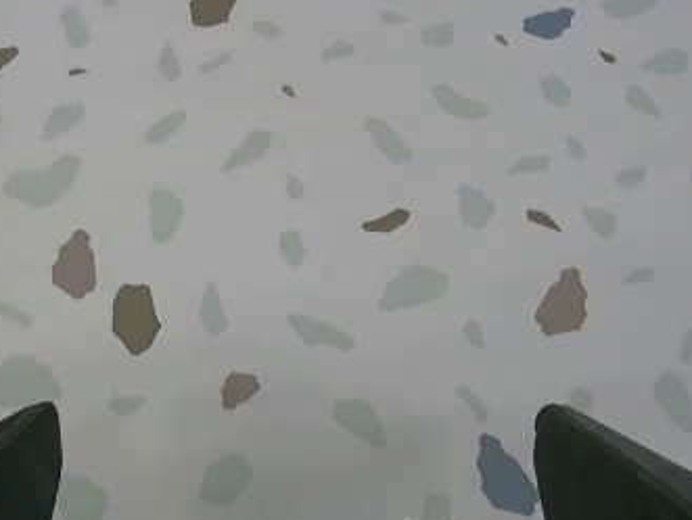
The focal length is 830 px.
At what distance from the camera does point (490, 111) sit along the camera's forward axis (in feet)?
0.85

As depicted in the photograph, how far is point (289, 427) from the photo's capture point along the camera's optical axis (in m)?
0.20

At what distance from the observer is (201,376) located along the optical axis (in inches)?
8.21

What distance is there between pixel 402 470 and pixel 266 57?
0.14 meters

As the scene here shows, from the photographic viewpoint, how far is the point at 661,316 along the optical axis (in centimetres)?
23.0

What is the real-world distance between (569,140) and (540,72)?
2.7cm

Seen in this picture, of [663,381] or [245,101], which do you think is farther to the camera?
[245,101]

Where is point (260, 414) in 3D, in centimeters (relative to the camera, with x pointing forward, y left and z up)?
(20.5, 2.2, -3.9)

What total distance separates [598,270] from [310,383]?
89mm

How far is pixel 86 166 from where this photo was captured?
0.24 metres

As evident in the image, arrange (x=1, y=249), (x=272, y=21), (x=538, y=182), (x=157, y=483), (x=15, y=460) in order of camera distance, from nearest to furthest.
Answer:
(x=15, y=460) < (x=157, y=483) < (x=1, y=249) < (x=538, y=182) < (x=272, y=21)

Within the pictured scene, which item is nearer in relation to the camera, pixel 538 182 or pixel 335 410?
pixel 335 410

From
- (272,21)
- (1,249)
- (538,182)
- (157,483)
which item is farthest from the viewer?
(272,21)

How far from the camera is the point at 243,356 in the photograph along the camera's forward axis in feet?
0.70

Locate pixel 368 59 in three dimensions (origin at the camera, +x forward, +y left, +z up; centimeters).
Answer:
(26.5, -0.7, 6.3)

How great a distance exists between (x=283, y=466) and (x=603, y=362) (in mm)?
90

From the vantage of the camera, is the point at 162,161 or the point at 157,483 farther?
the point at 162,161

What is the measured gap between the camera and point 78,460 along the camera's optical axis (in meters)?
0.19

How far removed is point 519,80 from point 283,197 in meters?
0.09

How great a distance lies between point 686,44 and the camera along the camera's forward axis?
28.2cm

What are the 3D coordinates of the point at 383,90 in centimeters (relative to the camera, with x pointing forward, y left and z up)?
(25.9, -1.1, 5.2)

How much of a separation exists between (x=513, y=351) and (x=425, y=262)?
0.04 metres

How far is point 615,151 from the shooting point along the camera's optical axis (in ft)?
0.84
